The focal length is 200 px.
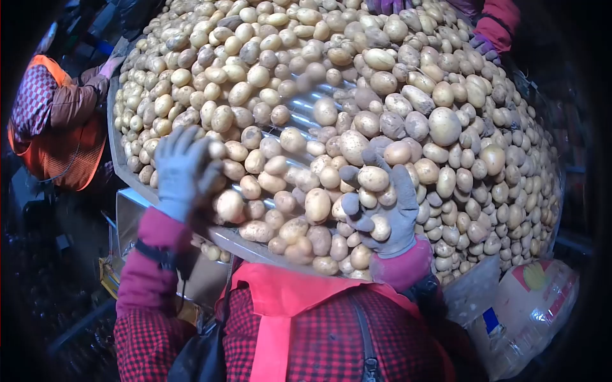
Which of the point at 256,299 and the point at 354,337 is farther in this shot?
the point at 256,299

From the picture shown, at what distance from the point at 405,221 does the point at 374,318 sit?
123mm

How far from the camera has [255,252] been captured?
350 millimetres

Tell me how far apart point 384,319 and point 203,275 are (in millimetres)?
608

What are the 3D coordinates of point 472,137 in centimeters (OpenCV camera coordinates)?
(27.3, -8.9, 21.3)

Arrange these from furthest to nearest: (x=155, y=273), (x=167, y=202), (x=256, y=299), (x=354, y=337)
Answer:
(x=167, y=202)
(x=155, y=273)
(x=256, y=299)
(x=354, y=337)

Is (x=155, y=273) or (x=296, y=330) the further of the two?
(x=155, y=273)

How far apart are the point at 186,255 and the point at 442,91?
489 mm

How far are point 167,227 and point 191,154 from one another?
0.124 meters

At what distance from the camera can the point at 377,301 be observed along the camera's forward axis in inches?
8.05

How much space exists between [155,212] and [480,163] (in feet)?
1.670

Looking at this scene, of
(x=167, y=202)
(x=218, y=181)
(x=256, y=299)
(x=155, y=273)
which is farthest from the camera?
(x=218, y=181)

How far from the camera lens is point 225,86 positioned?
1.059ft

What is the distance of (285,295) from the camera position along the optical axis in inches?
7.47

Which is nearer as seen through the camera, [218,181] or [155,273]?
[155,273]

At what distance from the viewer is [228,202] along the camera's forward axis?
314 millimetres

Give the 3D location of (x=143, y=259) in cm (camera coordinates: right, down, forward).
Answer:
(-23.1, 9.7, 20.6)

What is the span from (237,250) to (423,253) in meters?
0.318

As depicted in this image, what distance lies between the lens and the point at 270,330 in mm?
135

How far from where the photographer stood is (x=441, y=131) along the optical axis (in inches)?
8.32

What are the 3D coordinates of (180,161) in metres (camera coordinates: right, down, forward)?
(-0.192, -0.052, 0.267)

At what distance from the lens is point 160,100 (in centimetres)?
29.1

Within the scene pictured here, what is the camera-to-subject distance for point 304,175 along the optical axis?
333 mm
